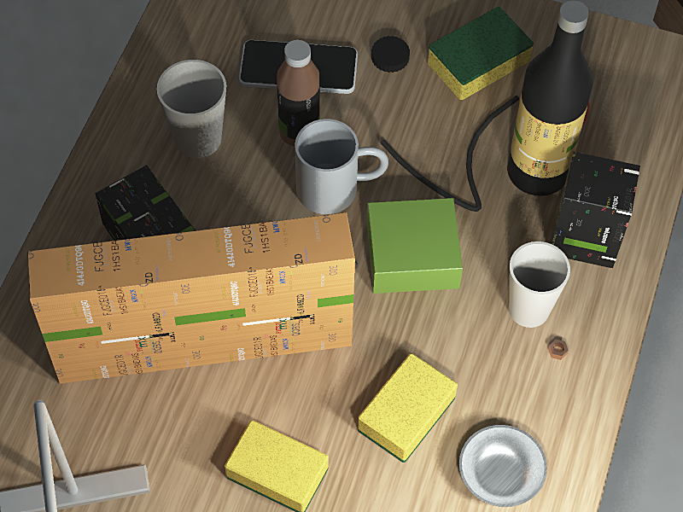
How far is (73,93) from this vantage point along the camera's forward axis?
8.668 feet

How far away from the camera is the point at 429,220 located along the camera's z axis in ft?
5.65

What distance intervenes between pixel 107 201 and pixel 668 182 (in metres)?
0.68

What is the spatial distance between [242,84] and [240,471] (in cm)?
53.4

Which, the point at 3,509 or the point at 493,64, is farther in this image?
the point at 493,64

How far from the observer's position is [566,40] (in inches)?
62.07

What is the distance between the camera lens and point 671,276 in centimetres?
246.8

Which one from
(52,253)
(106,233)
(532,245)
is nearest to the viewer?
(52,253)

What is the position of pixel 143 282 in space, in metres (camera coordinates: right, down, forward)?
(-0.201, 0.027, 1.503)

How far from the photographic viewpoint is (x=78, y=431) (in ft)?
5.37

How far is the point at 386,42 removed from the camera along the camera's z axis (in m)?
1.90

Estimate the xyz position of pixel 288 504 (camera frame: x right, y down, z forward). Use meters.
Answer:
(-0.057, 0.266, 1.585)

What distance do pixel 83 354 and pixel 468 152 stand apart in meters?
0.54

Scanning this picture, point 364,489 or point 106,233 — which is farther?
point 106,233

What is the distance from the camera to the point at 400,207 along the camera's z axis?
1.73 metres

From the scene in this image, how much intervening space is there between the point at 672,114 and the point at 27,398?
0.86 meters

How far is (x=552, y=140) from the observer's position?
1.70 metres

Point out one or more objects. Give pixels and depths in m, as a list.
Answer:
- sponge (480,53): 1.858 m
- cup (538,276): 1.698 m
